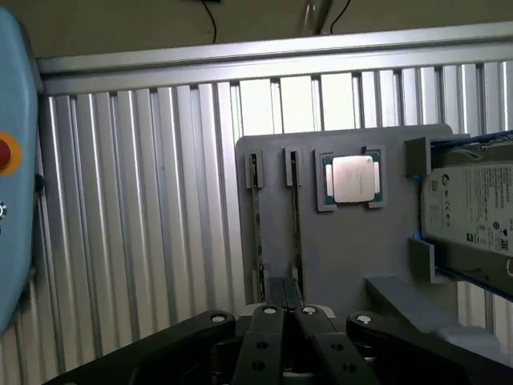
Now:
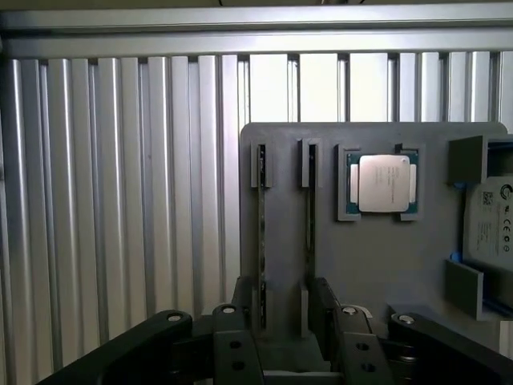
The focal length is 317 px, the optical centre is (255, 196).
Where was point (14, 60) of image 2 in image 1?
[50, 97]
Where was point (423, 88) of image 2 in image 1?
[382, 99]
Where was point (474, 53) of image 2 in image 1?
[422, 68]
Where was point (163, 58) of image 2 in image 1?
[169, 88]
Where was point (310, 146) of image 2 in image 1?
[291, 153]
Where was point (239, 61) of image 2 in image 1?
[231, 86]
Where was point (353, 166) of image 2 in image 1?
[327, 166]
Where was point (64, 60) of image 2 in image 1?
[90, 94]
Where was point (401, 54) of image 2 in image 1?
[363, 72]
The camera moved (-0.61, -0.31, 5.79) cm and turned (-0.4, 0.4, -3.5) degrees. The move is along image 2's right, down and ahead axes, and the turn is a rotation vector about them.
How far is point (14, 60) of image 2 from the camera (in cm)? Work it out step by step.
Same point in image 1: (50, 97)
Lens distortion: small
With the camera's turn undone = (50, 97) rotated by (0.4, -0.4, 3.5) degrees = (53, 82)
Parallax in x = 53 - 14 = 39 px
Pixels from centre = 53 - 255 = -202 px
Depth = (focal length · move right - pixels from centre · move ahead) / parallax = (317 · (-0.61) - (-202) · 5.79) / 39 = (-193.37 - (-1169.58)) / 39 = 976.21 / 39 = 25.0 cm
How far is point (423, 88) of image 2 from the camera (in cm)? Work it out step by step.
Same point in image 1: (382, 99)
Lens distortion: small
With the camera's turn undone = (382, 99) rotated by (0.4, -0.4, 3.5) degrees = (385, 105)
Parallax in x = 385 - 423 = -38 px
Pixels from centre = 385 - 255 = 130 px
Depth = (focal length · move right - pixels from centre · move ahead) / parallax = (317 · (-0.61) - 130 · 5.79) / (-38) = (-193.37 - 752.7) / (-38) = -946.07 / (-38) = 24.9 cm
